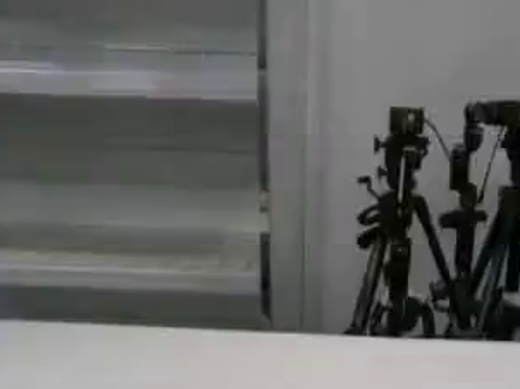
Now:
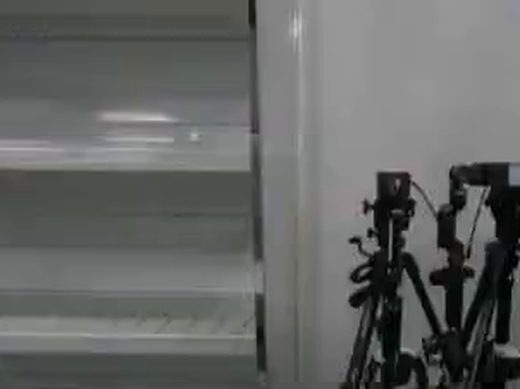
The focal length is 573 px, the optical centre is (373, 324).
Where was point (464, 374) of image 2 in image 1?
[471, 321]
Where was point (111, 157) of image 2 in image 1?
[111, 83]
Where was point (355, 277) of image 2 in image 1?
[363, 219]
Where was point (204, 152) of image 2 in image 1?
[209, 81]
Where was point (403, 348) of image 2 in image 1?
[411, 293]
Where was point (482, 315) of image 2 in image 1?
[493, 262]
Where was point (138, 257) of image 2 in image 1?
[141, 192]
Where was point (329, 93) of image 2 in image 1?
[341, 23]
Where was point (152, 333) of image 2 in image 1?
[155, 269]
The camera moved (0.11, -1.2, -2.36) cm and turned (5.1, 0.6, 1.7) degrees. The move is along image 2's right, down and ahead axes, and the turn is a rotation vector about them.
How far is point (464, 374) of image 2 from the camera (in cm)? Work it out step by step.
Same point in image 1: (471, 321)
Lens distortion: small
Corrected for the turn = (471, 321) rotated by (-5.1, -0.6, -1.7) degrees = (466, 369)
Parallax in y = 369 - 374 = -5 px, too small to triangulate
Estimated depth ≈ 128.3 cm
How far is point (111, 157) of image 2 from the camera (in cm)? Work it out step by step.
Same point in image 1: (111, 83)
Lens distortion: small
Corrected for the turn = (111, 83) rotated by (-5.1, -0.6, -1.7) degrees = (106, 148)
Parallax in y = 148 - 157 = -9 px, too small to triangulate
Estimated depth ≈ 108.8 cm
